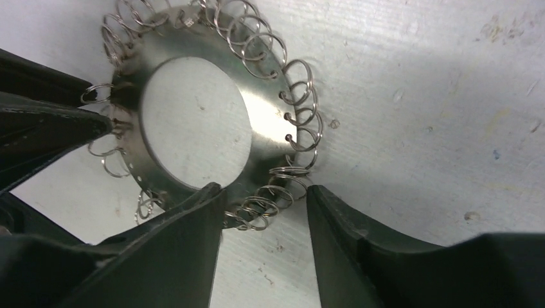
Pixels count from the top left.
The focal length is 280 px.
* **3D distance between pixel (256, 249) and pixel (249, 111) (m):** 0.091
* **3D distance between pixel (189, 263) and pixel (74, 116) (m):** 0.127
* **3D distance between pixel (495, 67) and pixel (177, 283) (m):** 0.141
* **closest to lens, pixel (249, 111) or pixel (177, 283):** pixel (177, 283)
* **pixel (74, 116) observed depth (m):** 0.158
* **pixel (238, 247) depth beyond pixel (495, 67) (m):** 0.080
